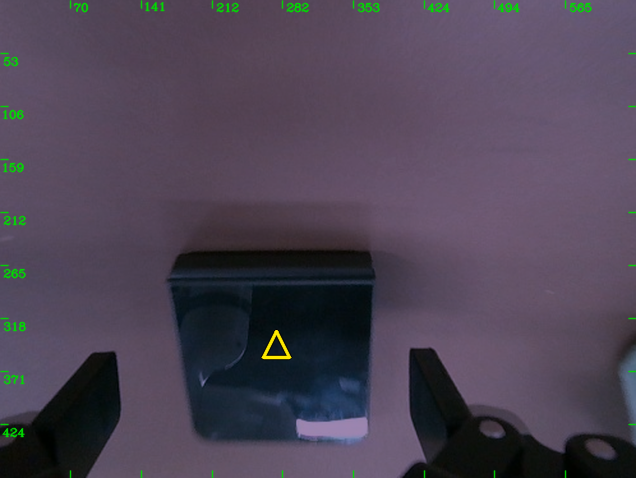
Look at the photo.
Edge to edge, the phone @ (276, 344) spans 7 cm.
